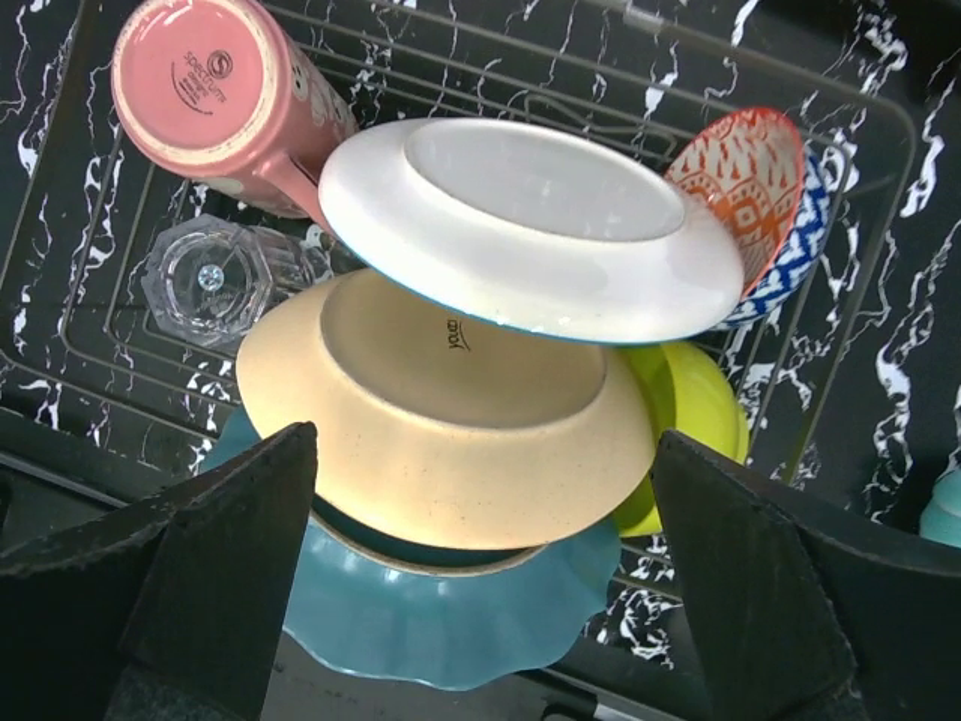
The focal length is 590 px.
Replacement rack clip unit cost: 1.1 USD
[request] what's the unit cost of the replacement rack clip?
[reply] 1.1 USD
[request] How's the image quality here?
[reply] Well lit and mostly clear, though slightly soft and grainy.
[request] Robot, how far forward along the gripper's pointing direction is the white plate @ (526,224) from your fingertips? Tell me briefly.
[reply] Around 10.5 centimeters forward.
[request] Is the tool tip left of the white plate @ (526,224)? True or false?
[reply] true
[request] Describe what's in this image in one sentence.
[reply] A wire rack on a black marbled surface holds upturned dishes, including a pink mug, a clear glass, plates and bowls in several colours, with dark gripper fingers at the bottom corners.
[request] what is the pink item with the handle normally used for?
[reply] Drinking hot beverages
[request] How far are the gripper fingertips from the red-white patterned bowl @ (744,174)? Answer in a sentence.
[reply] Distance is 25.3 centimeters.
